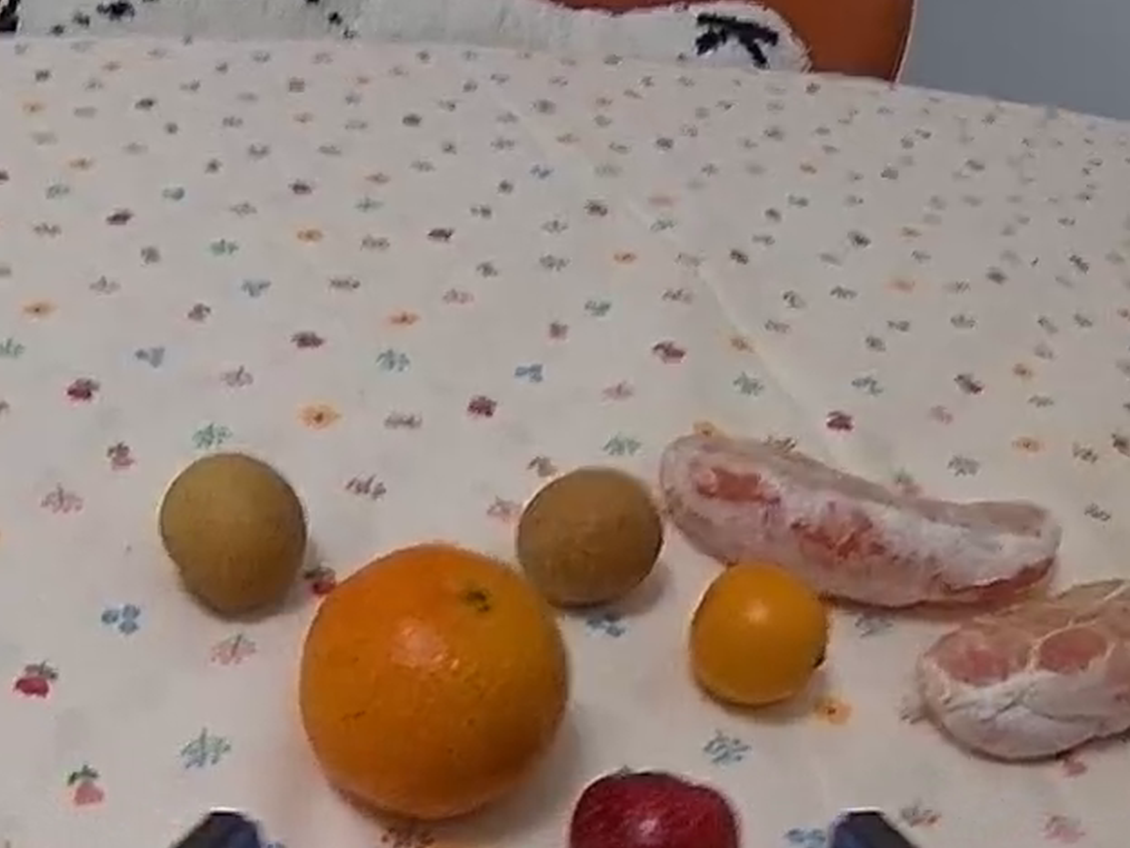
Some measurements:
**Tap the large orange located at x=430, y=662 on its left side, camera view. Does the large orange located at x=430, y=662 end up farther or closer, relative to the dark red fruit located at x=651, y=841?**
Closer

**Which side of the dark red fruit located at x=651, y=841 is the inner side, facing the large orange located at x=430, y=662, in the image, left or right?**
Left

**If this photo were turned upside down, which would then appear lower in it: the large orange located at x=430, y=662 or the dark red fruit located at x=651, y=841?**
The large orange

